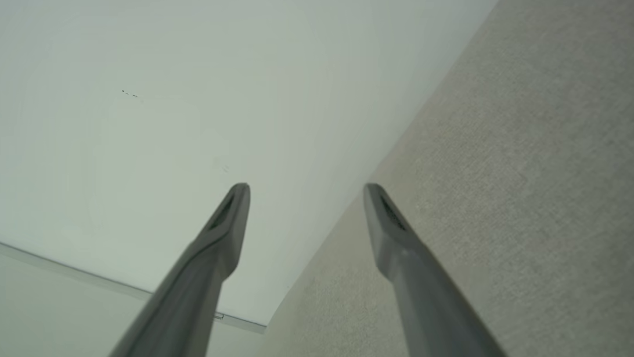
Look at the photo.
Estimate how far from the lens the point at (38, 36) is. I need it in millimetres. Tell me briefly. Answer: It's 521 mm away.
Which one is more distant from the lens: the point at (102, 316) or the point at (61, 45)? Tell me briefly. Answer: I think the point at (102, 316).
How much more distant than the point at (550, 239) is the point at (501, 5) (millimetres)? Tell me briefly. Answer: Close to 147 mm.
